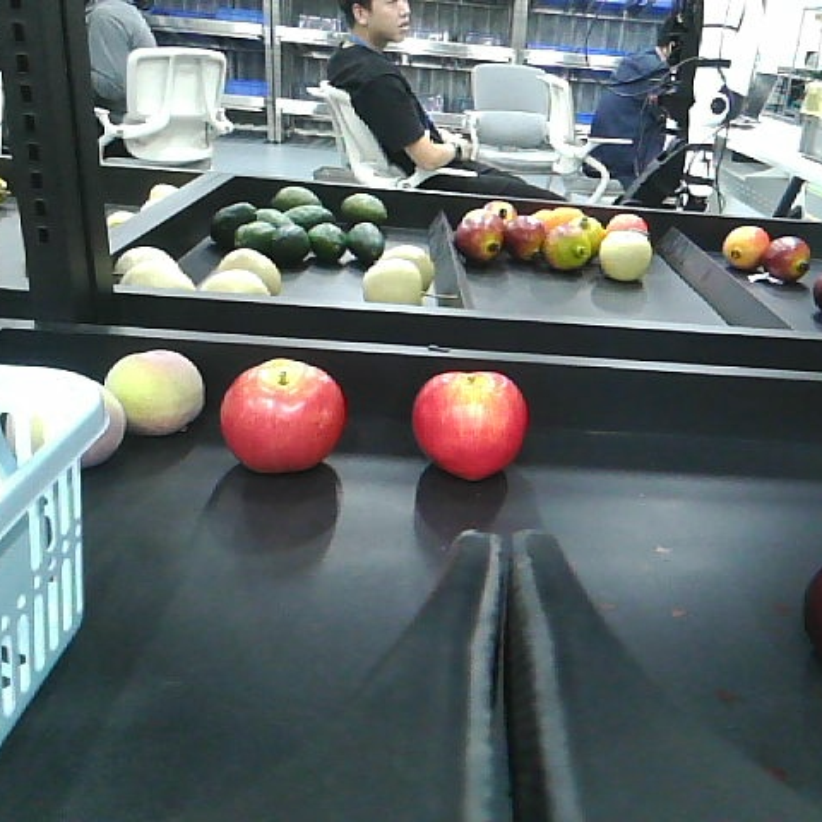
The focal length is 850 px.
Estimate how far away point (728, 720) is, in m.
0.499
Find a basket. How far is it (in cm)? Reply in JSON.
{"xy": [19, 504], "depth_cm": 38.2}
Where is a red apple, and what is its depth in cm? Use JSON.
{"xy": [281, 411], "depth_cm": 67.8}
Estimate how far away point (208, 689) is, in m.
0.485
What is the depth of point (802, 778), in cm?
46.2
